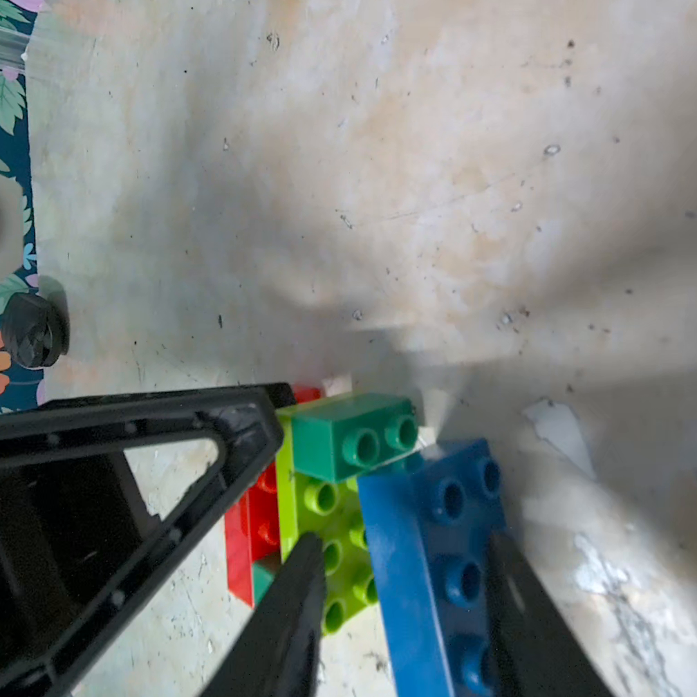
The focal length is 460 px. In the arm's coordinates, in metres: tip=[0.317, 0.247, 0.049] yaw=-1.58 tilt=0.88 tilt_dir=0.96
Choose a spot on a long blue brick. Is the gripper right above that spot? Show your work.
Long blue brick: pixel (430, 555)
Spot straight below the gripper: (416, 544)
Offset right in the image ≈ 0.003 m
Offset up in the image ≈ -0.002 m
Image right, in the arm's axes = (cos(yaw), sin(yaw)) = (cos(-1.58), sin(-1.58)) = (-0.009, -1.000)
Image up, in the arm's axes = (-sin(yaw), cos(yaw)) = (1.000, -0.009)
Move = offset right × image right + offset up × image up = 0.003 × (-0.009, -1.000) + (-0.002) × (1.000, -0.009) = (-0.002, -0.003) m
Goal = tip + move = (0.317, 0.247) + (-0.002, -0.003) = (0.315, 0.244) m
Length of the move = √((-0.002)² + (-0.003)²) = 0.004 m
Lined up (within 0.02 m)? 0.004 < 0.02, so yes
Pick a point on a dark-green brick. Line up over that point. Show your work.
Dark-green brick: pixel (351, 438)
Spot straight below the gripper: (416, 544)
Offset right in the image ≈ -0.026 m
Offset up in the image ≈ 0.015 m
Image right, in the arm's axes = (cos(yaw), sin(yaw)) = (cos(-1.58), sin(-1.58)) = (-0.009, -1.000)
Image up, in the arm's axes = (-sin(yaw), cos(yaw)) = (1.000, -0.009)
Move = offset right × image right + offset up × image up = -0.026 × (-0.009, -1.000) + 0.015 × (1.000, -0.009) = (0.015, 0.026) m
Goal = tip + move = (0.317, 0.247) + (0.015, 0.026) = (0.332, 0.273) m
Length of the move = √(0.015² + 0.026²) = 0.030 m
Lined up to begin with (within 0.02 m)? 0.030 ≥ 0.02, so no
